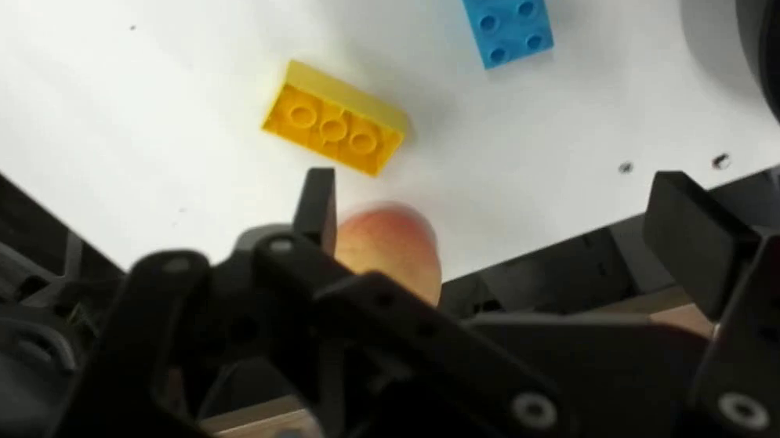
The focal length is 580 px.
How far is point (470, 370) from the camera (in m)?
0.073
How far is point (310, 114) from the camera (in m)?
0.289
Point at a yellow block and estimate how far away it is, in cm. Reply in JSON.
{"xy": [324, 115], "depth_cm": 28.8}
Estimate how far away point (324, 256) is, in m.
0.112
